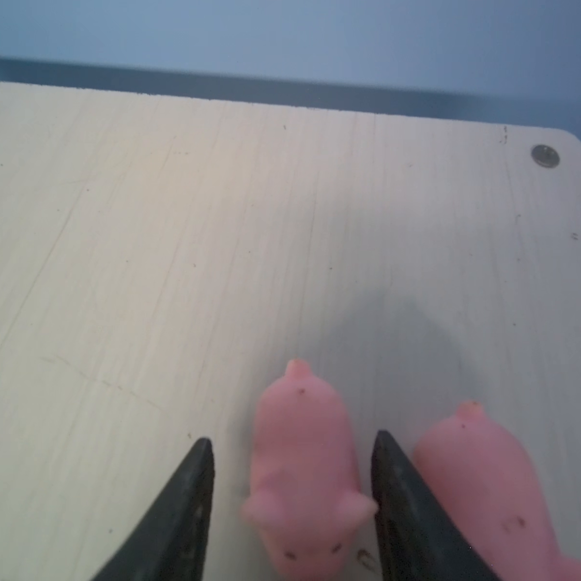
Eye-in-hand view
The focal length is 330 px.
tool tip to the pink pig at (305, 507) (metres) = 0.02
